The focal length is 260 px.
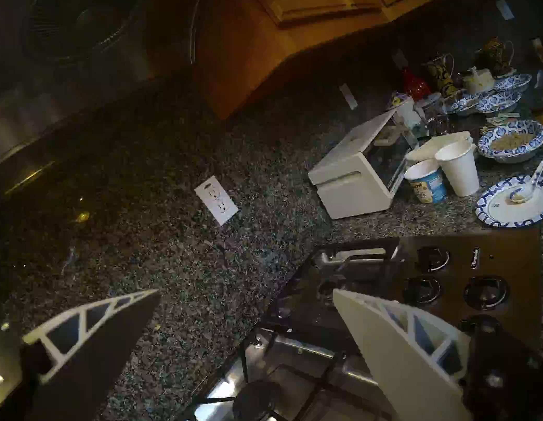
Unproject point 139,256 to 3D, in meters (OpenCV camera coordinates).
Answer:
(-0.275, 0.094, 0.497)

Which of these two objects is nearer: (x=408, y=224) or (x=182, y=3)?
(x=182, y=3)

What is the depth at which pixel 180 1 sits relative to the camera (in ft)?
1.42

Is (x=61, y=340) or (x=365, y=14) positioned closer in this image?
(x=61, y=340)

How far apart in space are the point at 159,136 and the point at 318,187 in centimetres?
49.6

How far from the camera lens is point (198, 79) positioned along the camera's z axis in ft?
2.07

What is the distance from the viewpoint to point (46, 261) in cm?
38.9

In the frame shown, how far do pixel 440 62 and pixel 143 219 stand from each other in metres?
1.56

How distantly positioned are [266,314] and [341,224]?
0.39m

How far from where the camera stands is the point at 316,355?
16.69 inches

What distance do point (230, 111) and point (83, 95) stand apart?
340 millimetres

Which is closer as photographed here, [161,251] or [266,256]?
[161,251]

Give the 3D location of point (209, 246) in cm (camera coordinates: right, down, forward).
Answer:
(-14.7, 8.5, 59.7)

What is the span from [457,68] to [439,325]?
5.541 feet

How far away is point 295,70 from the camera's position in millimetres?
656

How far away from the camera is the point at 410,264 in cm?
48.3

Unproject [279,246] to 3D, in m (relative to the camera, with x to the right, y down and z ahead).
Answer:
(0.026, 0.101, 0.728)

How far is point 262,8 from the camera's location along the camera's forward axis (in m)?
0.45

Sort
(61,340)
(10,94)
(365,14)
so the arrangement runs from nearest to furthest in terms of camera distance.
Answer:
1. (61,340)
2. (10,94)
3. (365,14)

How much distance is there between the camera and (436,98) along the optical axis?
759 mm

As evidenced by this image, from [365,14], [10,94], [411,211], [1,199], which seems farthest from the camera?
[365,14]

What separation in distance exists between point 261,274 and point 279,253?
0.09 m

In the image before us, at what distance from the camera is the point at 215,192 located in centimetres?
63.2
